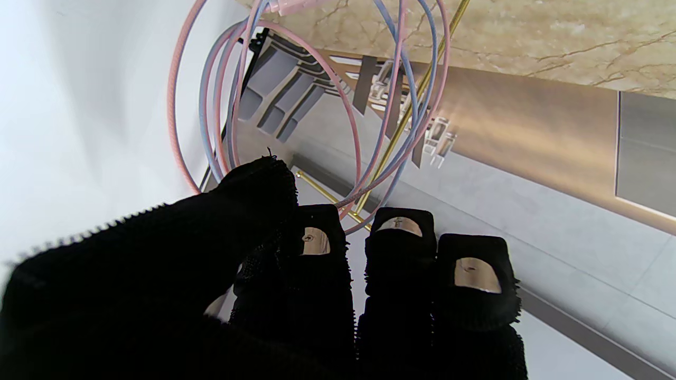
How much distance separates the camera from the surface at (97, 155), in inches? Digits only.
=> 55.1
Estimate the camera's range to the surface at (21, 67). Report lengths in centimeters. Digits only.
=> 109.9
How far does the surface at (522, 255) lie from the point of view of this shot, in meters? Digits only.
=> 0.437
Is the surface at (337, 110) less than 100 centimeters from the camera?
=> yes
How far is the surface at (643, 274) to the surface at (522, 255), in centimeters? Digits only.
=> 12.9
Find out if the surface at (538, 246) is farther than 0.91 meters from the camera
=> no
